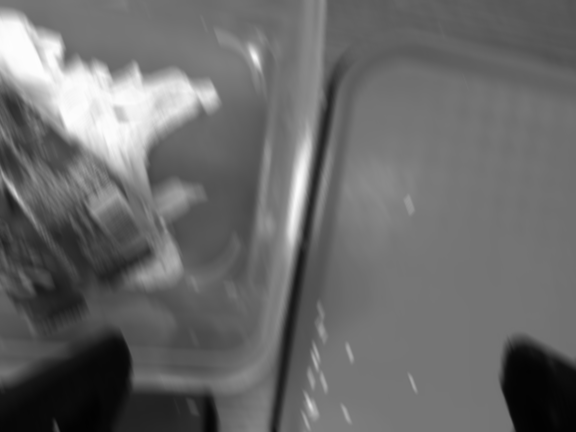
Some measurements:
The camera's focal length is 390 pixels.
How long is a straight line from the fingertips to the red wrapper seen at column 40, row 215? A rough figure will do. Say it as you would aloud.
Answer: Sixteen centimetres.
